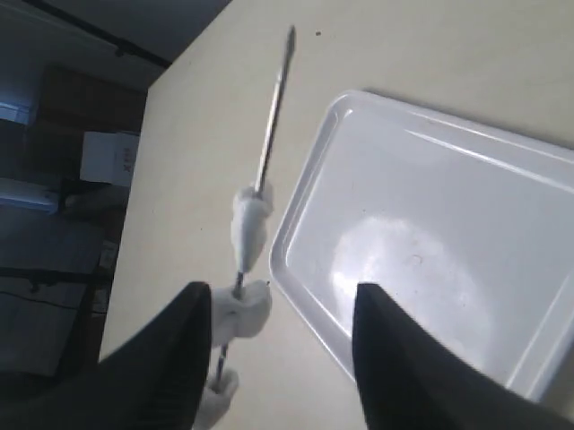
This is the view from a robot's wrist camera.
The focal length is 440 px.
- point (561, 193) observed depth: 233 mm
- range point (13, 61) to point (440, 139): 2040 mm
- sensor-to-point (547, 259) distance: 233 mm
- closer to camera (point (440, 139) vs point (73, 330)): Point (440, 139)
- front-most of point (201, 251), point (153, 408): Point (153, 408)
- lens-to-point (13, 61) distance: 1846 mm
